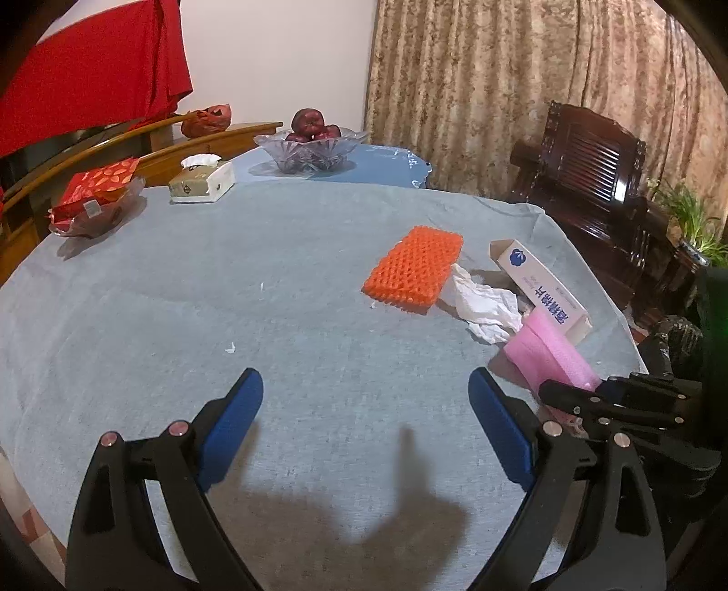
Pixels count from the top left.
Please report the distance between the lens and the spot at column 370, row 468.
In this image, the depth of the spot at column 370, row 468 is roughly 13.8 centimeters.
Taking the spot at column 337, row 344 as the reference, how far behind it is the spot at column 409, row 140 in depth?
Depth-wise, the spot at column 409, row 140 exceeds the spot at column 337, row 344 by 186.0 centimeters.
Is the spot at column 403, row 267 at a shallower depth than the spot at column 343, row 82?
Yep.
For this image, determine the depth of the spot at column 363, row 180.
Looking through the camera, the spot at column 363, row 180 is about 56.1 centimeters away.
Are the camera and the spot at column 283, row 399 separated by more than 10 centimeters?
Yep.
